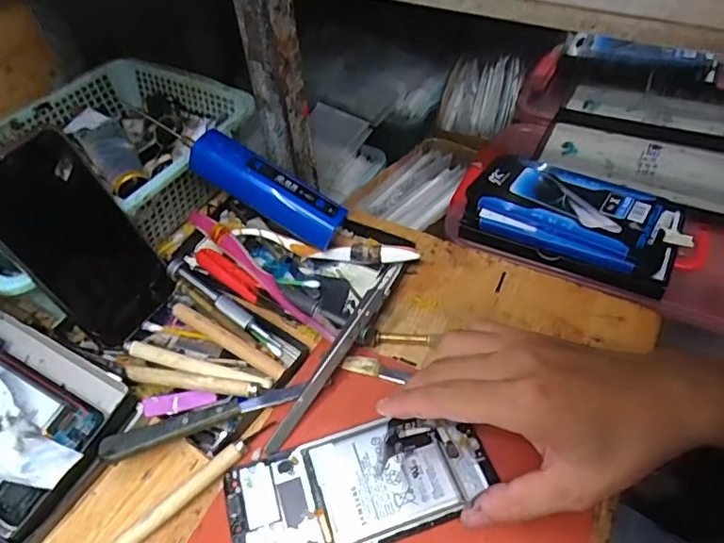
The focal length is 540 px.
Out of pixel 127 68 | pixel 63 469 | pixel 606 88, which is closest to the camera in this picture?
pixel 63 469

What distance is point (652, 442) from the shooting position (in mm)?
272

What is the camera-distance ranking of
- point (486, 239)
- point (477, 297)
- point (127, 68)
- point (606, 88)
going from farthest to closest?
point (606, 88)
point (127, 68)
point (486, 239)
point (477, 297)

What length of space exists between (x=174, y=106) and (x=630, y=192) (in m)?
0.434

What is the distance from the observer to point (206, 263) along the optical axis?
43.0 cm

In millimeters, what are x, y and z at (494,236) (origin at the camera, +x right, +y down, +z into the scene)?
(115, -31, 469)

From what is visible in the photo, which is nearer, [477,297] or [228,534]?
[228,534]

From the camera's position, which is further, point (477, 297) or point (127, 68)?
point (127, 68)

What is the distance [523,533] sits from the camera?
298 mm

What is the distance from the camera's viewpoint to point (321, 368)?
0.355 meters

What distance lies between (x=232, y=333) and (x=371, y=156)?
0.377m

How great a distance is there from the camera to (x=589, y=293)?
1.344 feet

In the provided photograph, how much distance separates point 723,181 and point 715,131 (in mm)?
56

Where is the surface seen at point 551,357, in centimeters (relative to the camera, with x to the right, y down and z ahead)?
(10.3, 4.7, 29.2)

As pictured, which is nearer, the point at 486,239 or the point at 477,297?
the point at 477,297

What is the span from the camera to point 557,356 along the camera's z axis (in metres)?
0.294

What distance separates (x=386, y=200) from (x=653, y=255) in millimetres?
294

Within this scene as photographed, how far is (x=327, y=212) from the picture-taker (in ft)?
1.370

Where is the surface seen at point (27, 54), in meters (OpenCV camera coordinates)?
(-0.292, -0.190, 0.471)

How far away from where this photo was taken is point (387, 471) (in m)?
0.321

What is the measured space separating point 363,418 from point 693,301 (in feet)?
0.946

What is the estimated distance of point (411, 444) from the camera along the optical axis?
32.6 cm

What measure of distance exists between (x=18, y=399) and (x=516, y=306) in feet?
1.132
